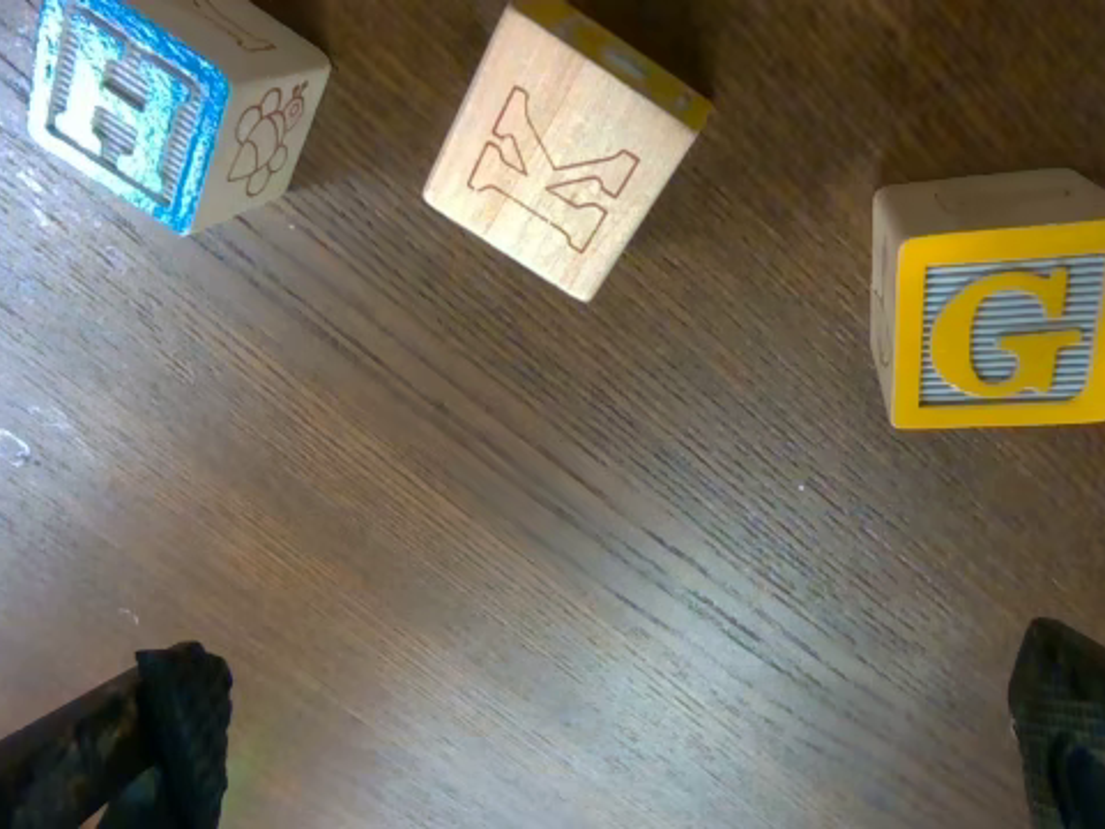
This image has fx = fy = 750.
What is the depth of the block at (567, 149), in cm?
10.5
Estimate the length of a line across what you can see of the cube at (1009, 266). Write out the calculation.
Physical size ≈ 4.0 cm
Edges: (1009, 173), (1009, 424)
Size in pixels = 424 − 173 = 251 px
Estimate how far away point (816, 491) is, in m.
0.158
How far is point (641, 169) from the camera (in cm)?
10.5
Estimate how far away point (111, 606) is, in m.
0.228
